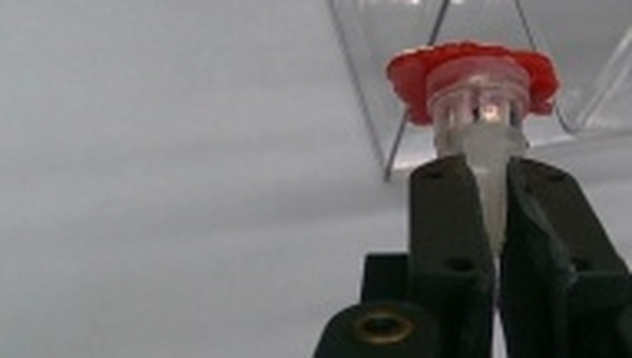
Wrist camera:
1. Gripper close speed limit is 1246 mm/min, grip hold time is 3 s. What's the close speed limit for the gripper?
1246 mm/min
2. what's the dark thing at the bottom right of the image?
The gripper's jaws
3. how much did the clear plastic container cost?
Can't tell its price from a photo.
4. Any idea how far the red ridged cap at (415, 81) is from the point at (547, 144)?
6.3 inches
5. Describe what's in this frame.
Two dark gripper jaws hold a translucent tapered piece with a red scalloped rim, near a clear plastic container on a whitish surface.
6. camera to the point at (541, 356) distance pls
3.2 inches
